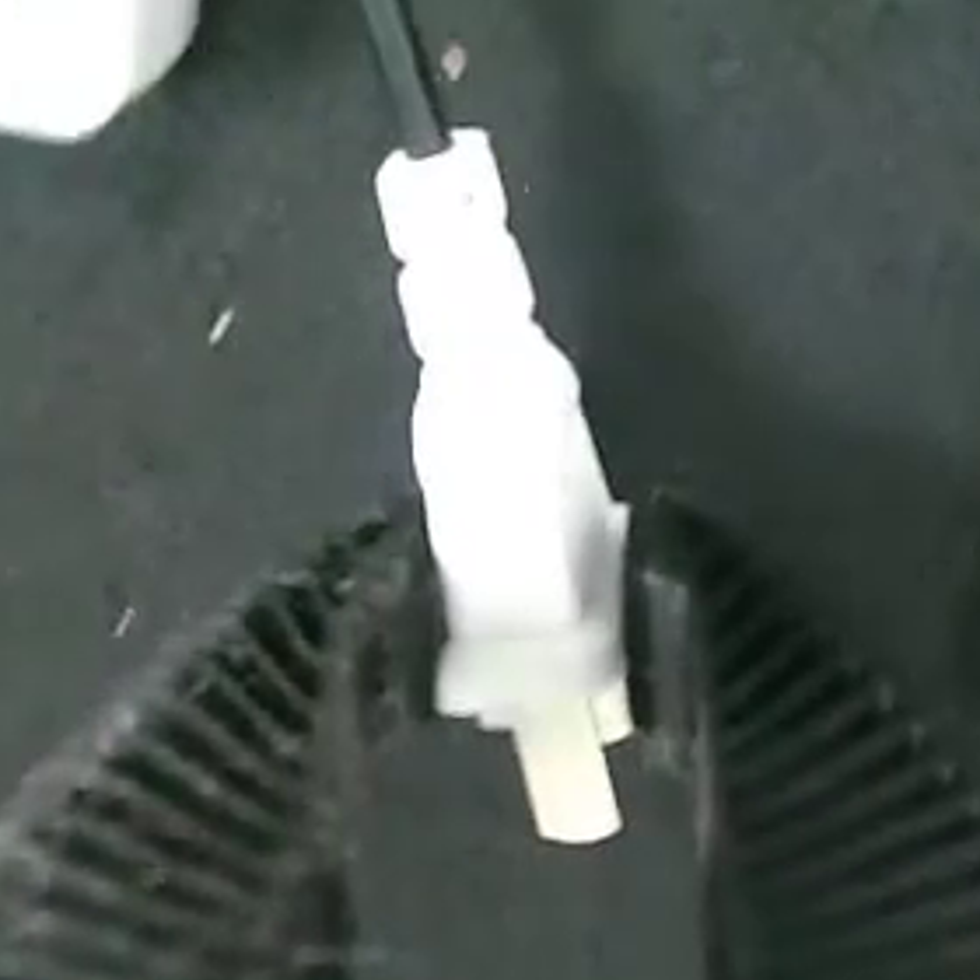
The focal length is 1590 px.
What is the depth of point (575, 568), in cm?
12.3
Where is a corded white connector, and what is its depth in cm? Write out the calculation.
Pixel: (523, 516)
Endpoints: (424, 498), (605, 477)
Span in pixels = √((605 − 424)² + (498 − 477)²) = 182 px
Real span ≈ 1.4 cm
Depth = focal length × real span ÷ span in pixels = 1590 × 1.4 ÷ 182 = 12.2 cm
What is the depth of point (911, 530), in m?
0.14
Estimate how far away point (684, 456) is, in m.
0.14
